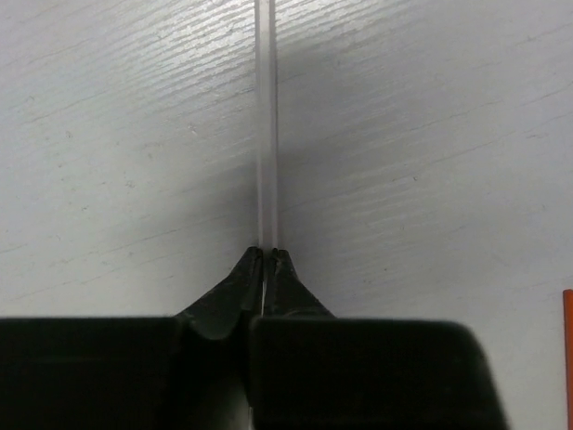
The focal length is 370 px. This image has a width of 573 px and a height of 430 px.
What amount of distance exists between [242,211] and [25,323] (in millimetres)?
109

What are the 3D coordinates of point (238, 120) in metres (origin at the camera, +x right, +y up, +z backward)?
(-0.017, 0.033, -0.129)

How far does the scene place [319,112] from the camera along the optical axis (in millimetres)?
128

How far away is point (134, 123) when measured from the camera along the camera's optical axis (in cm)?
12.9

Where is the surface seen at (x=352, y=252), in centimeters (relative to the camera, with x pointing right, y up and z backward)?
(2.7, -1.5, -14.9)

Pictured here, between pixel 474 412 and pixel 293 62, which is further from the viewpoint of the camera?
pixel 293 62

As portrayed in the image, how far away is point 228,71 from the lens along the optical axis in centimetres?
12.2

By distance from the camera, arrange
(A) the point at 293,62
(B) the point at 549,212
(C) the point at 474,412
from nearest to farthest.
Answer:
(C) the point at 474,412
(A) the point at 293,62
(B) the point at 549,212

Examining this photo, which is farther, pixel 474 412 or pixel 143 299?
pixel 143 299

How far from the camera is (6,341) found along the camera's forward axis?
3.3 centimetres

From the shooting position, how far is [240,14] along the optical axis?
0.115 m

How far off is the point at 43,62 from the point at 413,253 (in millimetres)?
153

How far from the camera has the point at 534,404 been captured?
0.598 ft

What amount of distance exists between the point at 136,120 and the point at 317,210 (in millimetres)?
74

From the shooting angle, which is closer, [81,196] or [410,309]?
[81,196]

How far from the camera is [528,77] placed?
0.404ft

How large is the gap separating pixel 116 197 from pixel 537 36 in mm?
157

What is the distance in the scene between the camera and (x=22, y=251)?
14.9cm

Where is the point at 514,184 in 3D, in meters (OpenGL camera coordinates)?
(0.087, 0.012, -0.138)

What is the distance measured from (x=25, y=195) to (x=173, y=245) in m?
0.060

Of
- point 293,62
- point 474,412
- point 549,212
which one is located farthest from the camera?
point 549,212

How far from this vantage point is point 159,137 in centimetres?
13.1

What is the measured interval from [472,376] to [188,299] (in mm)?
142
